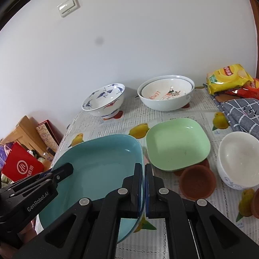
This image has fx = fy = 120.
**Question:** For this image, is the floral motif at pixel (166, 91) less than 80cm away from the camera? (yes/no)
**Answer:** Yes.

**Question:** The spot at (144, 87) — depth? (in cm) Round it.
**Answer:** 44cm.

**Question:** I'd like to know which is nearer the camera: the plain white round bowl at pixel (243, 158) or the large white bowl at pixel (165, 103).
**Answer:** The plain white round bowl.

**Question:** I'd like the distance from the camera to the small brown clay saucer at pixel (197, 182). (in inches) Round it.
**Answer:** 8in.

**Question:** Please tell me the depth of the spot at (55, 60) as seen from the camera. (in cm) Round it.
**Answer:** 45cm.

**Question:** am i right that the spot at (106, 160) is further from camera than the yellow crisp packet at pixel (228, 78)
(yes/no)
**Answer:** No.

